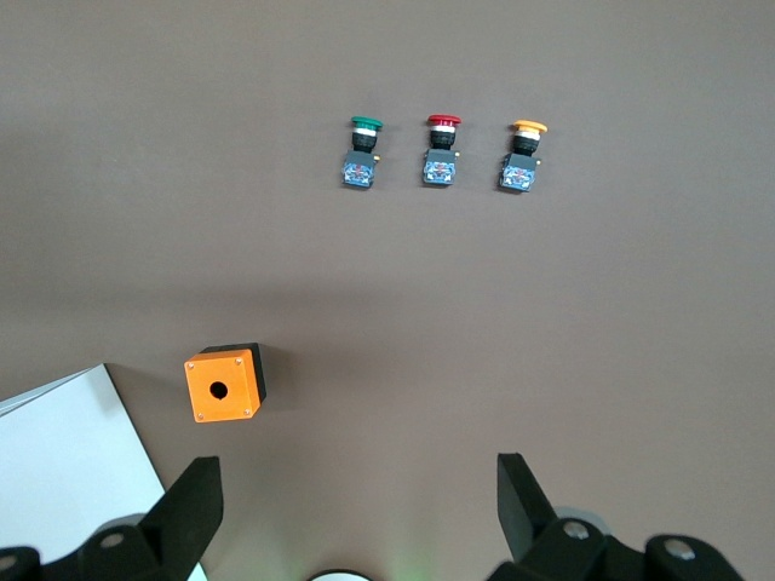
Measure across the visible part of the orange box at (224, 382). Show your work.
True span ≈ 8.9 cm
Edge pixels: (189, 387), (263, 378)
Span in pixels = √((263 - 189)² + (387 - 378)²) = 75 px
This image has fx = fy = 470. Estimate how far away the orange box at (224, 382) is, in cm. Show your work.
Depth = focal length · true span / span in pixels = 470 · 8.9 / 75 = 55.8 cm
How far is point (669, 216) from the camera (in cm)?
57.5
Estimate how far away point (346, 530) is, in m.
0.66
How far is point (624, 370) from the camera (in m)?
0.61
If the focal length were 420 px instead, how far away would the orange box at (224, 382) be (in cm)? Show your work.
Depth = focal length · true span / span in pixels = 420 · 8.9 / 75 = 49.8 cm
